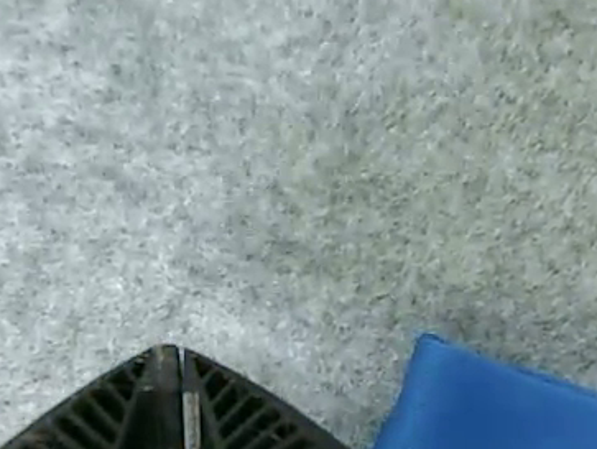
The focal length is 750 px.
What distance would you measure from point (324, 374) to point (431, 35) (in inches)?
2.69

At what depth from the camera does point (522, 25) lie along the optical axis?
14.5 centimetres

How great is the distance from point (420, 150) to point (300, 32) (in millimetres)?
32

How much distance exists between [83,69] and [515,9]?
8.0 centimetres

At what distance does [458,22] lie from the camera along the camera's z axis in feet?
0.469

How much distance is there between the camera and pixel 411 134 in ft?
0.478

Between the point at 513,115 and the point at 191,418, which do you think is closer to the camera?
the point at 191,418

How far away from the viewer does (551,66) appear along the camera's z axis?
0.147 meters

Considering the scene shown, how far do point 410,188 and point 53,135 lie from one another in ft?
0.226

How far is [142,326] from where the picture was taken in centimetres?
14.7

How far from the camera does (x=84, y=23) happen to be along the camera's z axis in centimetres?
13.5

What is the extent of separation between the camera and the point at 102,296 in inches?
5.70

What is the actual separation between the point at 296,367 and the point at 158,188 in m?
0.046

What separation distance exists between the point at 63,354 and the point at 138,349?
0.051ft

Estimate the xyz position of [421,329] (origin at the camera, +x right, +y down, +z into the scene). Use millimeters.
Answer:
(24, 21, 154)

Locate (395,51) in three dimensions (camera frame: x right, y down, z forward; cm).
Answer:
(1.8, -3.2, 14.3)

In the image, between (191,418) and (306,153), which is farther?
(306,153)

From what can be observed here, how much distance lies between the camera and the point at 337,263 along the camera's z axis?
148 mm

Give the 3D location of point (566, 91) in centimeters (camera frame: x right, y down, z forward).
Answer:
(4.9, -2.5, 14.8)

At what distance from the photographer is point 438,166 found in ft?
0.483
